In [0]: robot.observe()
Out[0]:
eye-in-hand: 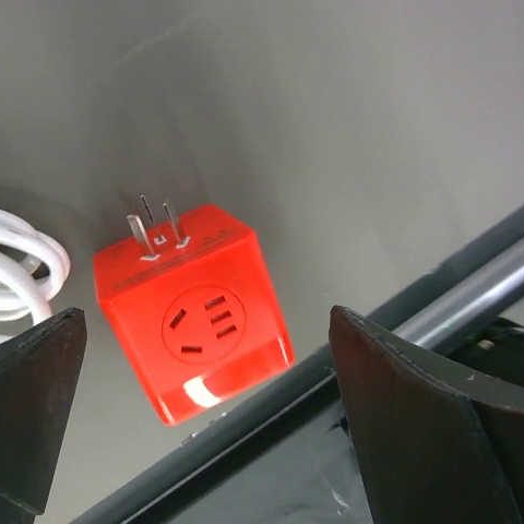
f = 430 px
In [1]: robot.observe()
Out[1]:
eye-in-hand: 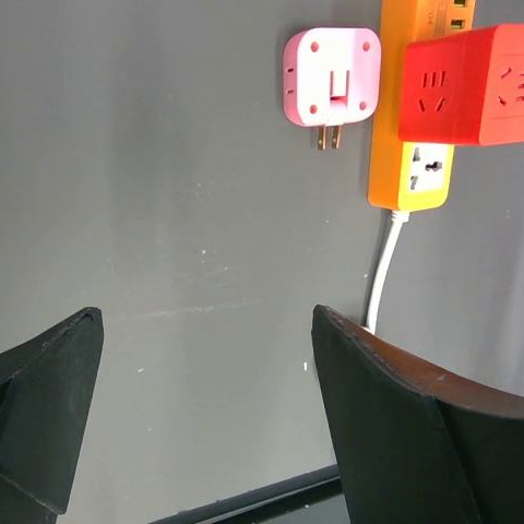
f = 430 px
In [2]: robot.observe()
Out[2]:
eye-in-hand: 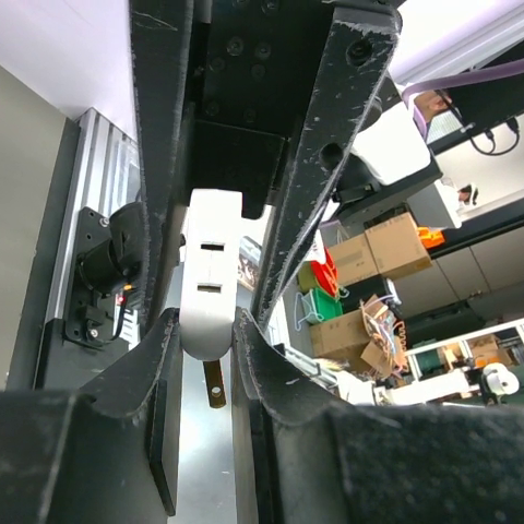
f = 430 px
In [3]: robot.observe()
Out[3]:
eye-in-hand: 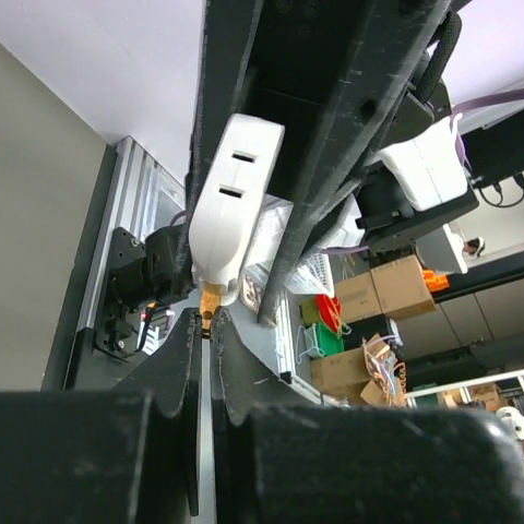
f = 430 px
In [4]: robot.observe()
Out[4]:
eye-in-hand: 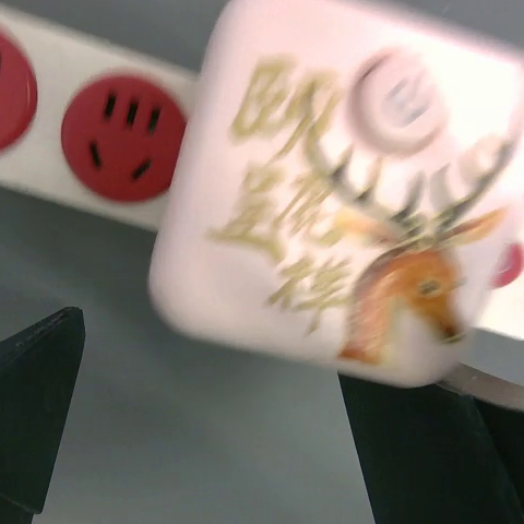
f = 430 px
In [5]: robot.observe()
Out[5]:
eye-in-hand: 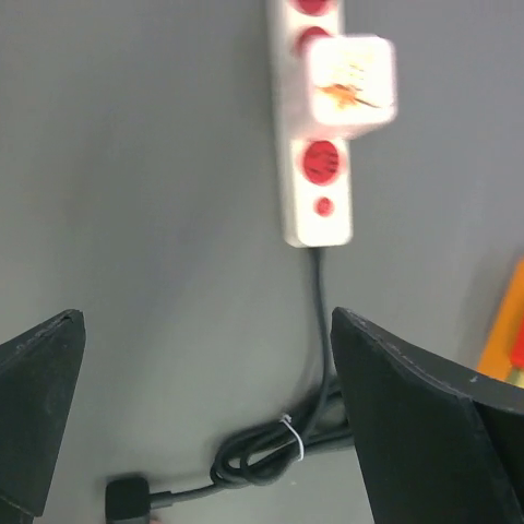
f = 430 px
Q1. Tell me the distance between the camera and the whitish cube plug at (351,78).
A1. 27.9 centimeters

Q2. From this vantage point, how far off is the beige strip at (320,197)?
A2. 34.0 centimeters

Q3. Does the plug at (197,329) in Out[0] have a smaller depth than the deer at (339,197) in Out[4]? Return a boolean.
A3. False

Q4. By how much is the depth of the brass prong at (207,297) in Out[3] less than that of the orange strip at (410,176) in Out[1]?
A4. 16.5 centimeters

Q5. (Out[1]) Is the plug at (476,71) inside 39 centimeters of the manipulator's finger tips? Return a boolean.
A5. True

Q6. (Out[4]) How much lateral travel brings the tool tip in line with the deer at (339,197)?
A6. 2.1 centimeters right

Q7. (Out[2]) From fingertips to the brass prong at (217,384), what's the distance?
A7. 2.3 centimeters

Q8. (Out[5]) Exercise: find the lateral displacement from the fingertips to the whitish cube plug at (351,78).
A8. 9.5 centimeters right

